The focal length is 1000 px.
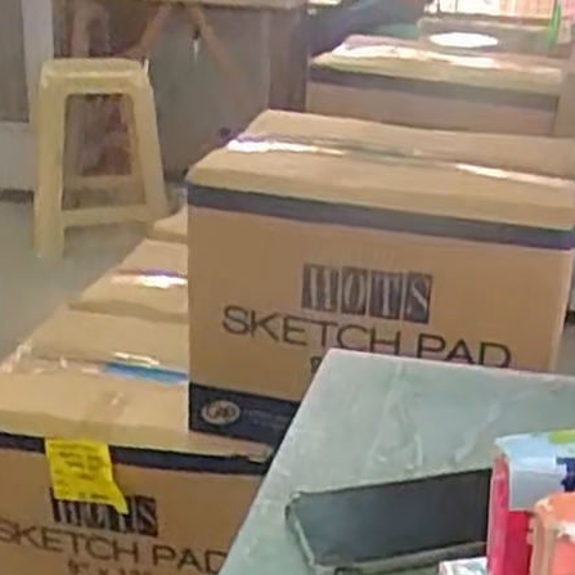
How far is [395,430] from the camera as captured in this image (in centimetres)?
76.7

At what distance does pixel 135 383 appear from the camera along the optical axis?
155.9 centimetres

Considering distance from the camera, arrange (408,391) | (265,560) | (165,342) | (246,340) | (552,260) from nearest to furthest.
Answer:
(265,560) < (408,391) < (552,260) < (246,340) < (165,342)

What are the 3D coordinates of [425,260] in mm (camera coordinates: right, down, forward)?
(169, -33, 1222)

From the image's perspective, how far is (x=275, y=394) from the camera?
4.468 feet

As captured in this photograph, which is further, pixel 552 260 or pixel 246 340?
pixel 246 340

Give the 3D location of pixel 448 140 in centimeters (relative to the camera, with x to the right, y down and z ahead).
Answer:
(26.2, -23.9, 161.8)

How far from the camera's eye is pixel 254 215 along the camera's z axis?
1.264 metres

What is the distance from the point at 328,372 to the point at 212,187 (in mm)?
481

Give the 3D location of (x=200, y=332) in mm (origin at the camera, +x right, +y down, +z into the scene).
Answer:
(-119, 62, 1398)

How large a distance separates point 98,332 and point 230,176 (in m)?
0.741

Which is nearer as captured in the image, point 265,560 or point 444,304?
point 265,560

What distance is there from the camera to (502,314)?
1.208 m

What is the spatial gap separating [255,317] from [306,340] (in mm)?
76

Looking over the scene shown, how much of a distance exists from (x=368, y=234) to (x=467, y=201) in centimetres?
13.2

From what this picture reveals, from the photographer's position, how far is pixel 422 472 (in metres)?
0.695

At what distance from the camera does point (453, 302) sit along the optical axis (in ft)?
4.031

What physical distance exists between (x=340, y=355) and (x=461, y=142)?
800 millimetres

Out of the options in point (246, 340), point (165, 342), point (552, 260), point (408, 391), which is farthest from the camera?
point (165, 342)

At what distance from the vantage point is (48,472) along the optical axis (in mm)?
1485

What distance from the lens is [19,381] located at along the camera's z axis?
1606 millimetres

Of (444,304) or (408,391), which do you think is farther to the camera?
(444,304)

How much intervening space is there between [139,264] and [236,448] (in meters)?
0.721
